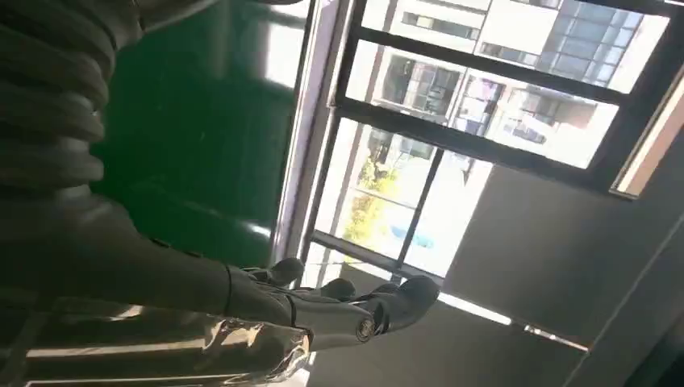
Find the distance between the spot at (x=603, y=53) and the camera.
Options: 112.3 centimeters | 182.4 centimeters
182.4 centimeters
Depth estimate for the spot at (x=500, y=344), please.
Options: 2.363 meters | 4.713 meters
2.363 meters
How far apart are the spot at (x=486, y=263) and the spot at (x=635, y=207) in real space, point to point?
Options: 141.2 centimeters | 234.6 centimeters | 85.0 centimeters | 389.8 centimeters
85.0 centimeters
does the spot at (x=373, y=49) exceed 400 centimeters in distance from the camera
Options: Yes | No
No
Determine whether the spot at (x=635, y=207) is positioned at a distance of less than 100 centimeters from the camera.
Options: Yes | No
No
